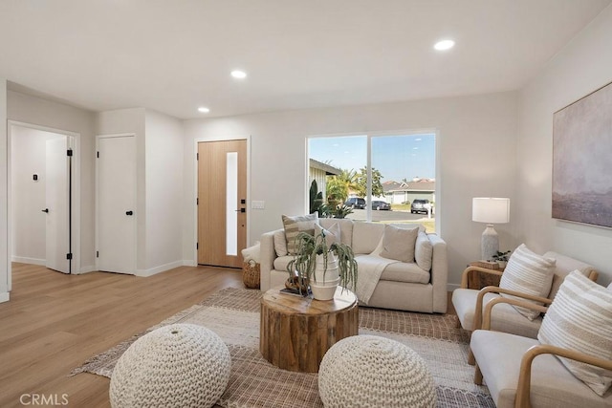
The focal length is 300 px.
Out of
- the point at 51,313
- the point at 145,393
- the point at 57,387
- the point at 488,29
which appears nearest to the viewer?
the point at 145,393

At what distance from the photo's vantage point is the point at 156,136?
15.0 ft

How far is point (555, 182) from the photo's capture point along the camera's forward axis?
2.67 metres

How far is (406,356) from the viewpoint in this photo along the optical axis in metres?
1.55

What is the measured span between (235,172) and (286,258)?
1.95 metres

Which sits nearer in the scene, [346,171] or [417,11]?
[417,11]

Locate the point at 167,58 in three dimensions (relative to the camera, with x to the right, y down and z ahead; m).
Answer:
(-1.30, -1.37, 2.81)

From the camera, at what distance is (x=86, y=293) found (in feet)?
11.8

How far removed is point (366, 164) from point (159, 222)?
3.30m

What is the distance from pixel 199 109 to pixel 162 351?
3752mm

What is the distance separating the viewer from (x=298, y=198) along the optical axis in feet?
14.9

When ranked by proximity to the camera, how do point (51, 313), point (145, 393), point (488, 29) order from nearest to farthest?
point (145, 393) → point (488, 29) → point (51, 313)

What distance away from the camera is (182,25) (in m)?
2.26

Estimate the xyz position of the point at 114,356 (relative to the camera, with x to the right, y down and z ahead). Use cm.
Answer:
(-140, 112, 218)

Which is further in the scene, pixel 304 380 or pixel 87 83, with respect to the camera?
pixel 87 83

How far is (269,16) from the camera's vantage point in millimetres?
2152

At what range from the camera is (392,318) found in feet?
9.71

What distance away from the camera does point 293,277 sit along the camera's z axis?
238 centimetres

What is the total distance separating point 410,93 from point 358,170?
4.03ft

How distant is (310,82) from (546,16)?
2.09 m

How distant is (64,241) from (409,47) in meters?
5.33

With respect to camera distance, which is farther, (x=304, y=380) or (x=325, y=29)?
(x=325, y=29)

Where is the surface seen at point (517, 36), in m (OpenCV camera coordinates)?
(1.68, -1.33, 2.37)
